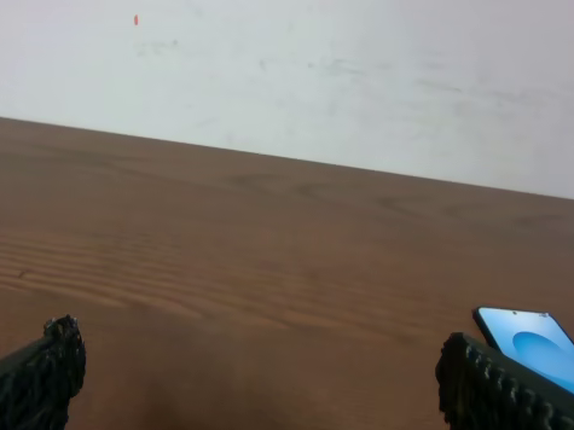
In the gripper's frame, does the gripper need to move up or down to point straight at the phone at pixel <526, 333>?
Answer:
down
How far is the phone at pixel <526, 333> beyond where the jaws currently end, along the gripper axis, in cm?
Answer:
roughly 18.9cm
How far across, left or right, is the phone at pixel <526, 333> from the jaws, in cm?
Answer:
right by 23.0cm
